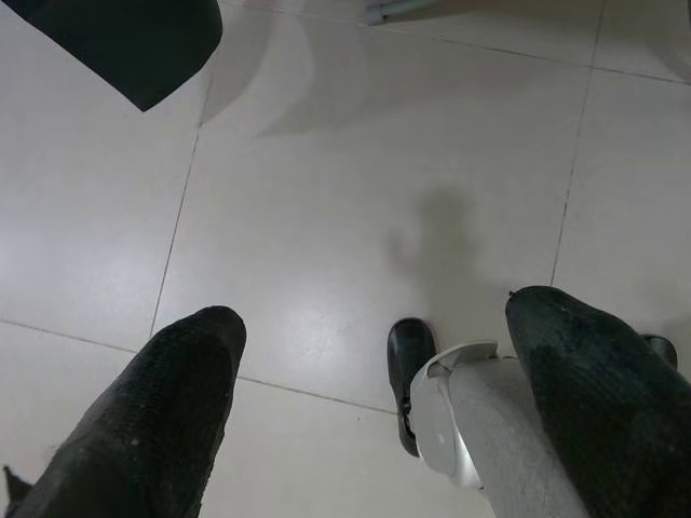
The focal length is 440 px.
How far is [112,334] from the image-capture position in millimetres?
651

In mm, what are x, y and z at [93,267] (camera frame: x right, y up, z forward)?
(-392, -13, 673)

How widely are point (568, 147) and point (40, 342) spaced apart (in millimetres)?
834

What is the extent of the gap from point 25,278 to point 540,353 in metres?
0.800

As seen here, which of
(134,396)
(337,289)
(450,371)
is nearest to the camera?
(134,396)

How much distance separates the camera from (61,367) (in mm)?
653

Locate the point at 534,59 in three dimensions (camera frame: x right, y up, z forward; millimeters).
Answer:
(274, 291, 640)

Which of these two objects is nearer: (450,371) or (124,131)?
(450,371)

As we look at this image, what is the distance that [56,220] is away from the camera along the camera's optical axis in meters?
0.681

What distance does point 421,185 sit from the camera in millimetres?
643

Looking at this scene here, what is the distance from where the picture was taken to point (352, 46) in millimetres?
652

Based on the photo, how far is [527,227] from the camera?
0.636 metres

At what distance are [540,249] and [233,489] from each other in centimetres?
56.7

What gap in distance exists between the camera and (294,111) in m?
0.655

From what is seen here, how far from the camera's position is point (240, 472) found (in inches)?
25.22

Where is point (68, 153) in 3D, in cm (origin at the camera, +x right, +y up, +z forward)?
(-43.5, 16.3, 67.9)

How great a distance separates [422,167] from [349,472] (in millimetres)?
455

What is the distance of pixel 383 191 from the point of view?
645mm

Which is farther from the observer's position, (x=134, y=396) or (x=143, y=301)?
(x=143, y=301)

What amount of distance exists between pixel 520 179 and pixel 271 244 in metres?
0.377

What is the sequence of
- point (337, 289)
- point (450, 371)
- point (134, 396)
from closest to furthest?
1. point (134, 396)
2. point (450, 371)
3. point (337, 289)

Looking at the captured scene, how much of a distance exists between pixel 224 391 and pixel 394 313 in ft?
1.846

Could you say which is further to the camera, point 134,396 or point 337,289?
point 337,289
